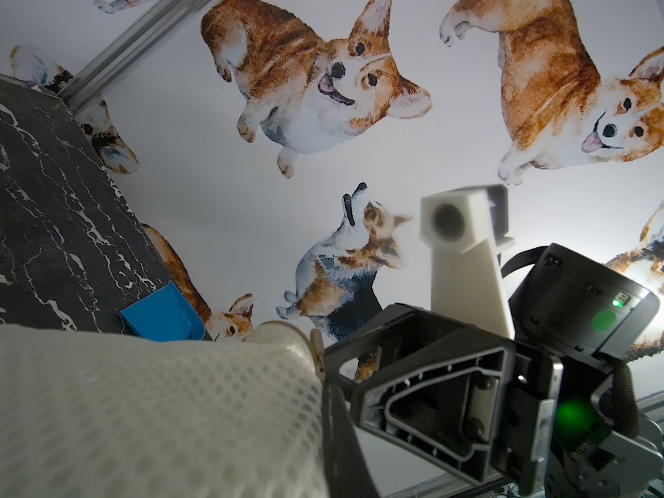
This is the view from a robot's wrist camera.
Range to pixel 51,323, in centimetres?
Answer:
Close to 32.2cm.
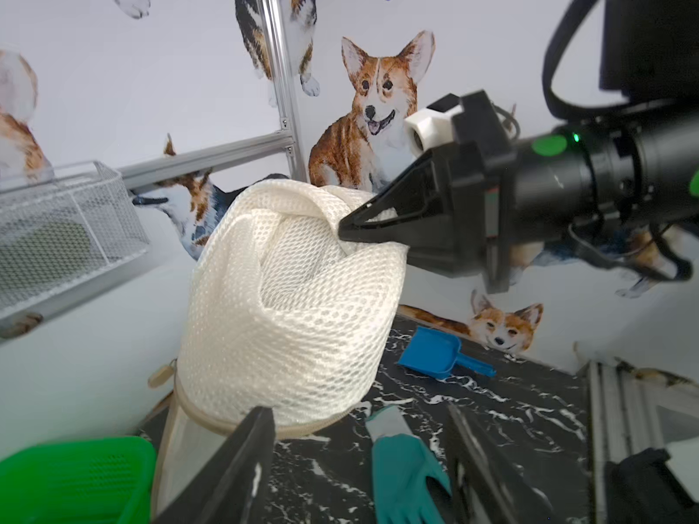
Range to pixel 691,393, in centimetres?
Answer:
Close to 51.3cm.
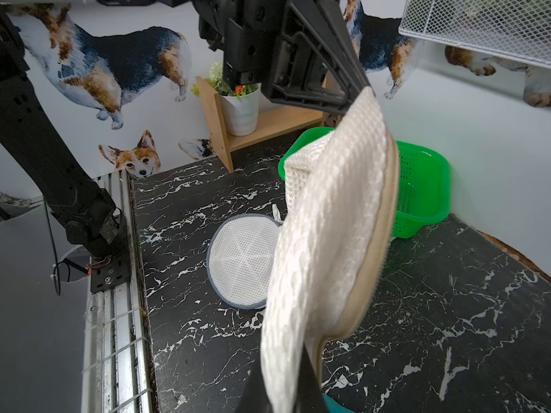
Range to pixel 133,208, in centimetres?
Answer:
Close to 63.4cm.
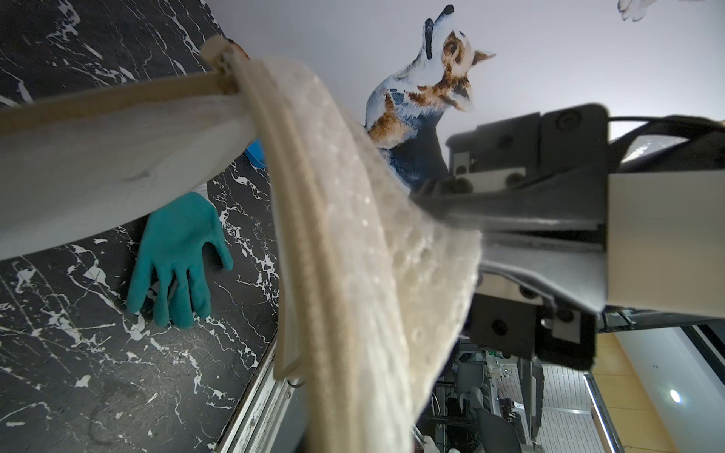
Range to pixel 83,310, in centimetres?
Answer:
Close to 26.6cm.
